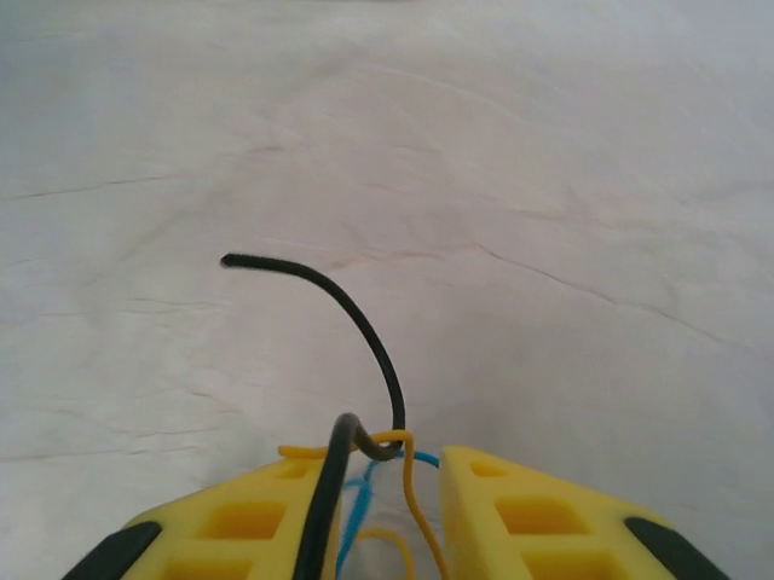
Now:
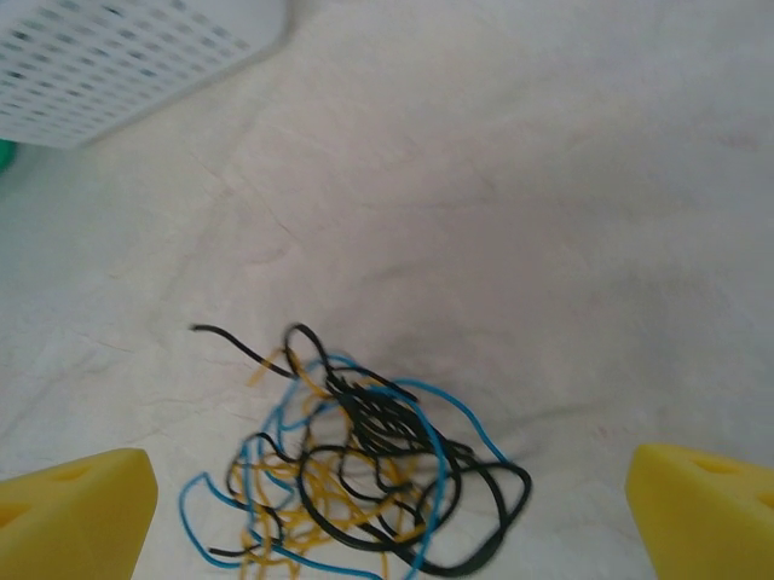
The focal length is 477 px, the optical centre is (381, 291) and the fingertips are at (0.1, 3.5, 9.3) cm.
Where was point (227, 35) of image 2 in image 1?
out of view
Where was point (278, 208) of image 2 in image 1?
[350, 199]
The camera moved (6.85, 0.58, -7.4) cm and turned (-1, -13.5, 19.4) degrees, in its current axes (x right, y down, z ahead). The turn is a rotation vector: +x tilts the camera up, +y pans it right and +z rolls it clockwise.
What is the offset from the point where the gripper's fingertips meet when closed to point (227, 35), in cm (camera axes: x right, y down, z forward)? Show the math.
Match in image 1: out of view, so can't triangulate
Depth ~ 23.5 cm
Right of the camera ~ -7.6 cm
Down from the camera ~ -12.8 cm
From the fingertips = (right, down, depth) - fingertips = (-7.6, -12.8, 23.5) - (0.1, 3.5, 9.3) = (-7.7, -16.3, 14.2) cm
Between the fingers? no
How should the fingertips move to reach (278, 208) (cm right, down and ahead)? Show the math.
Match in image 1: (350, 199)
Lens distortion: small
Corrected for the turn = (350, 199) rotated by (1, 13.5, -19.4) degrees = (430, 187)
Shift in x = 430 - 278 = 152 px
Pixels from centre = 430 - 381 = 49 px
Depth = (focal length * move right - pixels from centre * move ahead) / shift = (477 * 6.85 - 49 * (-7.4)) / 152 = (3267.45 - (-362.6)) / 152 = 3630.05 / 152 = 23.9 cm
Right of the camera = (x - centre x) * depth / focal length = (278 - 381) * 23.9 / 477 = -5.2 cm
Down from the camera = (y - centre y) * depth / focal length = (208 - 291) * 23.9 / 477 = -4.2 cm
From the fingertips = (right, down, depth) - fingertips = (-5.2, -4.2, 23.9) - (0.1, 3.5, 9.3) = (-5.3, -7.7, 14.6) cm
Between the fingers? no
